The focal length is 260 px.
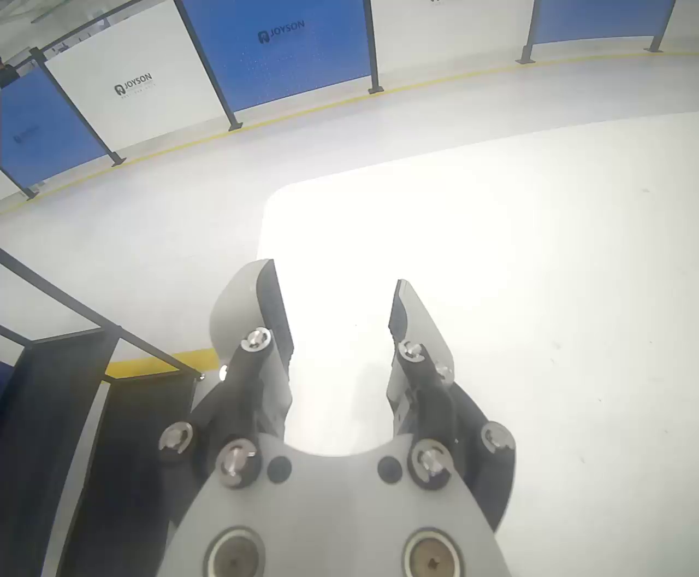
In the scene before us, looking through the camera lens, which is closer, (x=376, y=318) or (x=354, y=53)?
(x=376, y=318)

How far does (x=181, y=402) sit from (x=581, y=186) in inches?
50.84

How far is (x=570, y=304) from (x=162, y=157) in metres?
3.615

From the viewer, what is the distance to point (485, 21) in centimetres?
217.0

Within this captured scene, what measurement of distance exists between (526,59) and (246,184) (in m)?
2.988

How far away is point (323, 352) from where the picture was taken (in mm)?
273

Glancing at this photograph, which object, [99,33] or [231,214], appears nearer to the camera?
[231,214]

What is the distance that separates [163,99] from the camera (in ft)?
8.386

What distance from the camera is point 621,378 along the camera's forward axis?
0.658 feet

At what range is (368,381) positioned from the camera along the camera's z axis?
246 mm

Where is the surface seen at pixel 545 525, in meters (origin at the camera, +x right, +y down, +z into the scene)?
(0.140, 0.161, 0.160)

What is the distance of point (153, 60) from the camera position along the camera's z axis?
228.1 centimetres

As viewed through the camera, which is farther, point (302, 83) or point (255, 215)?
point (302, 83)

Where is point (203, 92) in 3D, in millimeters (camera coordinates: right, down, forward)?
(-1366, -1980, 2532)

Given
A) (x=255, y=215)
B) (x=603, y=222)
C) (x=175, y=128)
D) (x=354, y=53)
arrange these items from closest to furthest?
(x=603, y=222)
(x=255, y=215)
(x=354, y=53)
(x=175, y=128)

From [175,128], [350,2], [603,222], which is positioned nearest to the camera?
[603,222]

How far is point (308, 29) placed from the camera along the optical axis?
217.4 cm

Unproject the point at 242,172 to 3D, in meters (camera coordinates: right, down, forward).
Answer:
(-0.806, -0.969, 2.163)

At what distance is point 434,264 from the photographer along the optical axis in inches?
12.27

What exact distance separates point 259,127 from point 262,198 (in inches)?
51.39

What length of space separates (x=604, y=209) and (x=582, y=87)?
283.9cm

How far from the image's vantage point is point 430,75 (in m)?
2.515

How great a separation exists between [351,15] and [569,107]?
1924 millimetres
